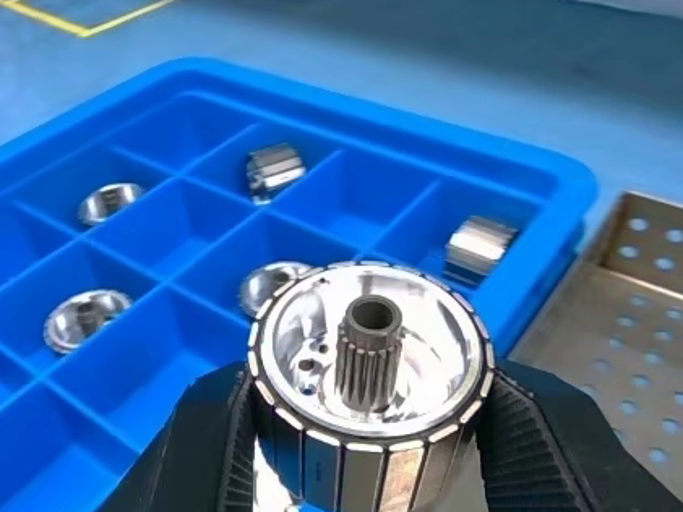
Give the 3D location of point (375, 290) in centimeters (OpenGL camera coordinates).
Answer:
(0.5, -0.5, -10.1)

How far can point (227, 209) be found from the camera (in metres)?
0.30

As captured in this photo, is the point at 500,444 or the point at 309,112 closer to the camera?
the point at 500,444

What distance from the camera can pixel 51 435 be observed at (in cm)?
21.6

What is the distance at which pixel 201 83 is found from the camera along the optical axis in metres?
0.35

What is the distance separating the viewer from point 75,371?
0.716ft

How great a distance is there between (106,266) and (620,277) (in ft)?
0.78

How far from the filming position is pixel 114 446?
20.7 cm

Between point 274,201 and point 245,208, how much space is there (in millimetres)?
15

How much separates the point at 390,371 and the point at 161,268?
9.42 inches

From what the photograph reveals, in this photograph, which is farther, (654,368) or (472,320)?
(654,368)

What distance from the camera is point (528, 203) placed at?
27.8 cm

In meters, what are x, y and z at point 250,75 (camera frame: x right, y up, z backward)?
(-0.049, 0.095, -0.345)

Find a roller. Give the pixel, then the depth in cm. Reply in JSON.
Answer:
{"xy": [372, 389], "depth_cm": 8.7}

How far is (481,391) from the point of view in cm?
8.7

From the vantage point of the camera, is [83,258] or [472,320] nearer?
[472,320]

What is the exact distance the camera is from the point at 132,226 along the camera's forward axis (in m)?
0.29

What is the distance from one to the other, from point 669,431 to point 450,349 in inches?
7.89
